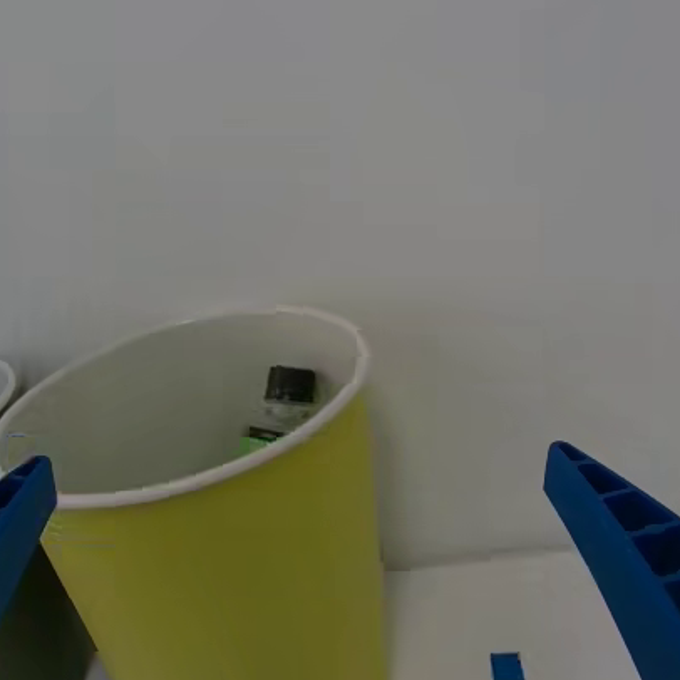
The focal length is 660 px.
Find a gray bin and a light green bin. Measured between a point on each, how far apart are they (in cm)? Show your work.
Gray bin: pixel (30, 679), depth ≈ 40.5 cm
Light green bin: pixel (245, 610), depth ≈ 29.8 cm
Gap in the image plane ≈ 17.3 cm
Depth gap = 40.5 - 29.8 = 10.7 cm
Straight-line distance = sqrt(gap in the image plane^2 + depth gap^2) = sqrt(17.3^2 + 10.7^2) = 20.3 cm
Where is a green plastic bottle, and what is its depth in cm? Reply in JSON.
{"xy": [282, 411], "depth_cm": 43.0}
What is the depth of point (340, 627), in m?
0.33
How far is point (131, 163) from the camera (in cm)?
43.1
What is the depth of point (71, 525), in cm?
27.6
